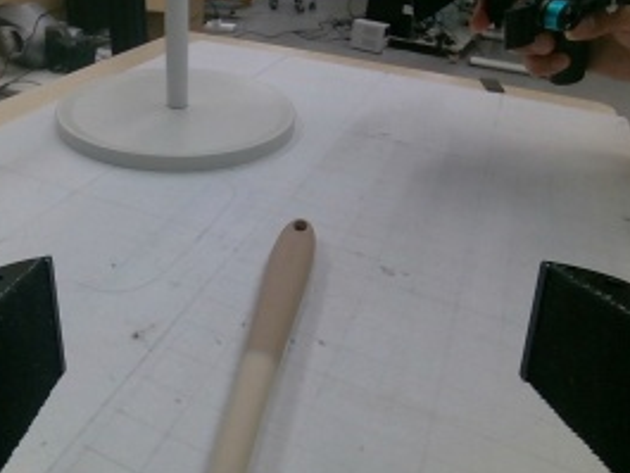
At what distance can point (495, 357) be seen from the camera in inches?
10.27

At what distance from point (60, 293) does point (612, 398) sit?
0.25m

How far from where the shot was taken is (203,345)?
9.39 inches

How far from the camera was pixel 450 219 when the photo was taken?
1.201ft

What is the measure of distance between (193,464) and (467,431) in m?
0.11

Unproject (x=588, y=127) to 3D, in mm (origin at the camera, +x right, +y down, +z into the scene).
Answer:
(265, -107, 553)

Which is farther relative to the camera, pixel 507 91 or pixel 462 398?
pixel 507 91

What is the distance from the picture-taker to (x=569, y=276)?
3.55 inches

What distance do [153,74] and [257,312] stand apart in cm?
36.3

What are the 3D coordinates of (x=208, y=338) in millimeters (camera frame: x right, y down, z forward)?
(-52, 49, 243)

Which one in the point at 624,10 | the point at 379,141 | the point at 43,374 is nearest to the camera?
the point at 43,374

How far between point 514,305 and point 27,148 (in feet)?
1.18

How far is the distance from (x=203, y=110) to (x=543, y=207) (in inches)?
11.01

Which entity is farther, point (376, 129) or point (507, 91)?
point (507, 91)

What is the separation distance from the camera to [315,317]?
26.7cm

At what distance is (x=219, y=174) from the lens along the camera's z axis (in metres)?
0.38

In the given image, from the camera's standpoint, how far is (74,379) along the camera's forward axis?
8.29 inches

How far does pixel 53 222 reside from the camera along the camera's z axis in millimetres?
303

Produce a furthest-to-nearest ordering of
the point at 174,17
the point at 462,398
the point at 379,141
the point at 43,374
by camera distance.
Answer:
the point at 379,141 > the point at 174,17 > the point at 462,398 > the point at 43,374

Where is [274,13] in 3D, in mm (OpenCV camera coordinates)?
(-284, -1504, 3519)

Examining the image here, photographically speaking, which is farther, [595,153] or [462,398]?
[595,153]

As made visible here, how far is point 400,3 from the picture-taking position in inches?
122.93

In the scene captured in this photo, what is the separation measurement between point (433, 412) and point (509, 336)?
71 millimetres
